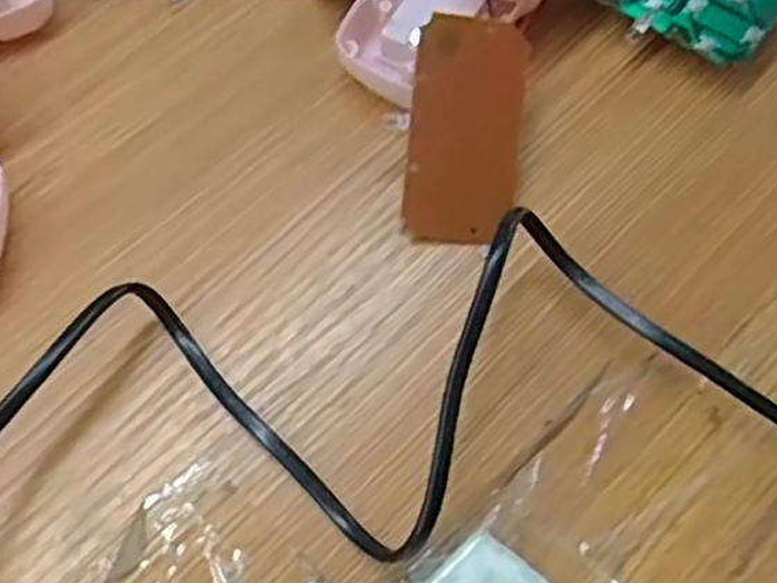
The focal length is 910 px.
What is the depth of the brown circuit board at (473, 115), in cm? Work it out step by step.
Edge pixels: (479, 18), (458, 245)
True span ≈ 7.6 cm
Span in pixels = √((479 − 458)² + (245 − 18)²) = 228 px
Distance = focal length × true span ÷ span in pixels = 910 × 7.6 ÷ 228 = 30.3 cm
